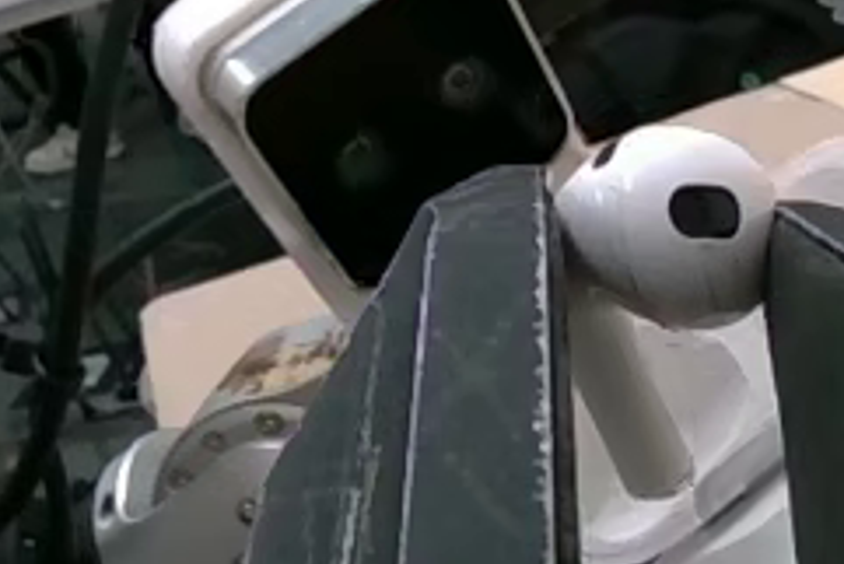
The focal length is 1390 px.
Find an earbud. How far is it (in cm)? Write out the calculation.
Location: (670, 204)
Opposite edges: (665, 127), (665, 324)
Span in the image = 324 - 127 = 197 px
True span: about 1.5 cm
Depth = focal length * true span / span in the image = 1390 * 1.5 / 197 = 10.6 cm
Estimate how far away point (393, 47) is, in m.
0.188
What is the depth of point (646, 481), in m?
0.126
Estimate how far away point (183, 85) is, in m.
0.189
